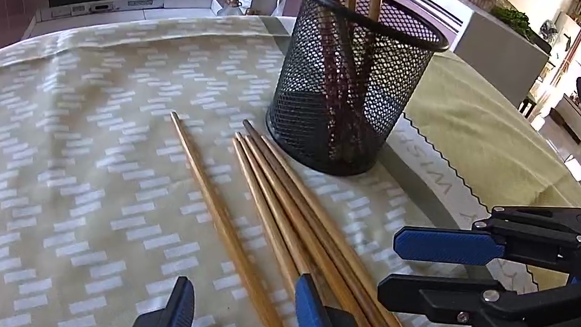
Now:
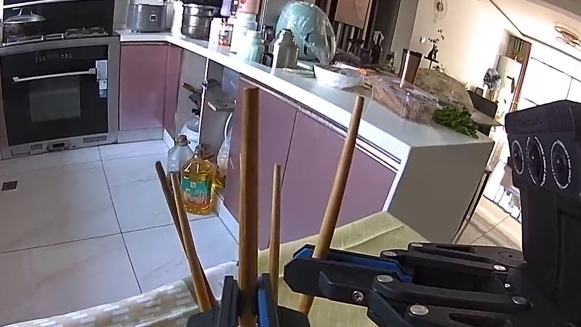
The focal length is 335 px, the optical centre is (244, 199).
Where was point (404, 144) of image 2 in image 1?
[467, 8]
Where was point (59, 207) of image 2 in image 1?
hidden
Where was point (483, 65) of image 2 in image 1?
[542, 15]
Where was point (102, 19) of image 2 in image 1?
out of view
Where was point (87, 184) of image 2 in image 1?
hidden
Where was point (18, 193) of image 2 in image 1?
hidden
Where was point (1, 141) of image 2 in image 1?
[42, 3]
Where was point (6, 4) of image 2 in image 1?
out of view
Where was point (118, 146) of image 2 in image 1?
[163, 11]
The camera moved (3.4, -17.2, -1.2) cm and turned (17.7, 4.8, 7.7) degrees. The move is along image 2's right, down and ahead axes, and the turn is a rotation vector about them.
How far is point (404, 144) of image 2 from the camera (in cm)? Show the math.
Same point in image 1: (467, 8)
Lens distortion: too large to triangulate
Depth ≈ 67.6 cm
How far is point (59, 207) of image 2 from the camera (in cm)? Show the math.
Same point in image 1: hidden, so can't triangulate
Depth ≈ 158.6 cm
